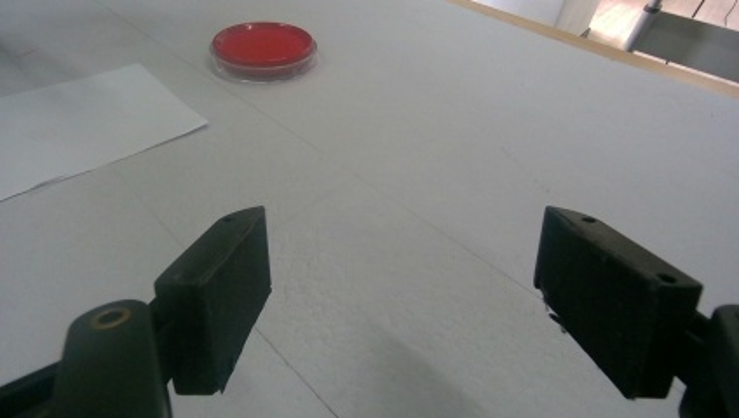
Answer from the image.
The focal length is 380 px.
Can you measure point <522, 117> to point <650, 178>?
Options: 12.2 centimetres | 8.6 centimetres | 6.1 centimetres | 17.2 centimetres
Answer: 8.6 centimetres
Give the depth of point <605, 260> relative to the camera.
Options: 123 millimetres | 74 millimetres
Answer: 74 millimetres
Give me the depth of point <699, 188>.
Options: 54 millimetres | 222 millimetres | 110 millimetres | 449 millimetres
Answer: 222 millimetres
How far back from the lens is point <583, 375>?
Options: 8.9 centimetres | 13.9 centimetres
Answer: 13.9 centimetres
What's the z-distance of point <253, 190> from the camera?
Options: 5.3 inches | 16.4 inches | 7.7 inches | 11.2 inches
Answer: 7.7 inches
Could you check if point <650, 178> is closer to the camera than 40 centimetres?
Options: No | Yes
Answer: Yes
